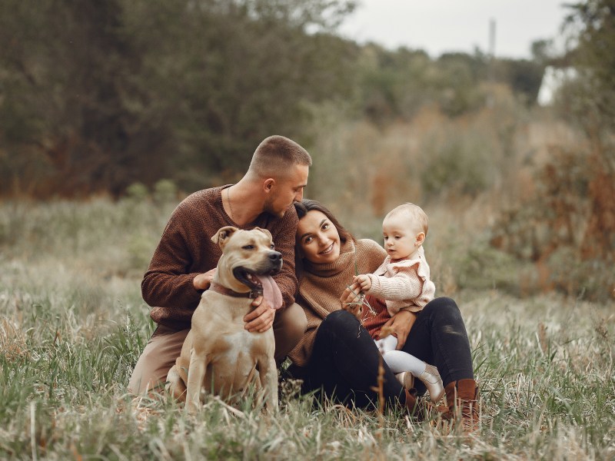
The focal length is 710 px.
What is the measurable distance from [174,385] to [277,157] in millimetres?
1340

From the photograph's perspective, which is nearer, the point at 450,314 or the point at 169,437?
the point at 169,437

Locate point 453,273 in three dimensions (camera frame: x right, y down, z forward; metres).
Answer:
(1.68, 0.49, 8.09)

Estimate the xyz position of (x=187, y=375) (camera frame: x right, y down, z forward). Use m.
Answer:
(-0.62, 0.74, 3.63)

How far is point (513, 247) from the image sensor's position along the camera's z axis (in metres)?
9.60

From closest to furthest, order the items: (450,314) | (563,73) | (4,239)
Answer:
1. (450,314)
2. (4,239)
3. (563,73)

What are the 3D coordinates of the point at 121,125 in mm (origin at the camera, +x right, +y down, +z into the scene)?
(-4303, -2422, 16297)

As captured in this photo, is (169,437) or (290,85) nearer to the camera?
(169,437)

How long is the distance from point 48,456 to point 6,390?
0.67 metres

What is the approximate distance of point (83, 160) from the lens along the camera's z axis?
15.9m

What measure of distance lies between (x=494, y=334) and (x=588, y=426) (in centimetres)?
203

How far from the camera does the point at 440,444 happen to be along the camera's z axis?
3252mm

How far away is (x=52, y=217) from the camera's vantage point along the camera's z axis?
39.0 ft

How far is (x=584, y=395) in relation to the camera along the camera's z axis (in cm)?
405

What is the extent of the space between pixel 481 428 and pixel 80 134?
14086 mm

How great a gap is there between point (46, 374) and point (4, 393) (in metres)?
0.64

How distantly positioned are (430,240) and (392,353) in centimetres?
397

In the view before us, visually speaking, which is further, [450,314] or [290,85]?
[290,85]

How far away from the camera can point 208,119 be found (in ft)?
49.6

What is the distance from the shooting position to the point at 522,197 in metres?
10.1

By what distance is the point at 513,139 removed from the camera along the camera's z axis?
13.3m

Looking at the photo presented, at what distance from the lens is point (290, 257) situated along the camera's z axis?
13.1 ft

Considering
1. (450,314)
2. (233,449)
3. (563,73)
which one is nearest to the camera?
(233,449)
